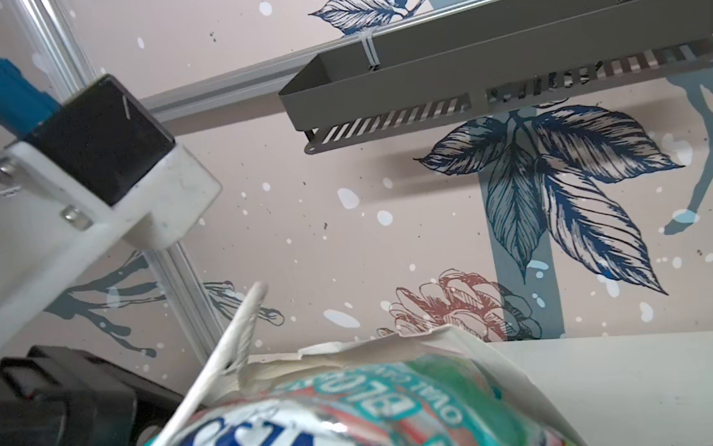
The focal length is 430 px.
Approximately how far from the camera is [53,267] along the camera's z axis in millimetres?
145

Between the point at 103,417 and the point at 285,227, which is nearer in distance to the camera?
the point at 103,417

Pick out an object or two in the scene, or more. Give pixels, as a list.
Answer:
- white cord handle [234, 345]

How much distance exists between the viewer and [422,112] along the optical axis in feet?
1.318

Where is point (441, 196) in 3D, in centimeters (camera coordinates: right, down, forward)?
(12.2, -3.5, 59.5)

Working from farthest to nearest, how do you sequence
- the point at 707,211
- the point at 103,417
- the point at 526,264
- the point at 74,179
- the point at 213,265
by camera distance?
the point at 213,265 → the point at 526,264 → the point at 707,211 → the point at 74,179 → the point at 103,417

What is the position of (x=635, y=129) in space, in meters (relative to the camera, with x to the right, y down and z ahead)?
(0.331, -0.106, 0.456)

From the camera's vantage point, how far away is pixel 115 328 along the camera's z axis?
2.460ft

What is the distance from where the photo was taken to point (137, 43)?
703 mm

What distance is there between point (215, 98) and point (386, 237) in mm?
286

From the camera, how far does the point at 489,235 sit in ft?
1.908

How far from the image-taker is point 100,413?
0.120 meters

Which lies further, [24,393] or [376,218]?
[376,218]

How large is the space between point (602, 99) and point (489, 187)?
17.2 cm

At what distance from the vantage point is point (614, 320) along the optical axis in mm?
533

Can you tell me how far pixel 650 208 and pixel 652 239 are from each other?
0.040 m

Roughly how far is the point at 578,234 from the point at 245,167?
50.3 cm

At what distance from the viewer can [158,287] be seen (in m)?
0.820
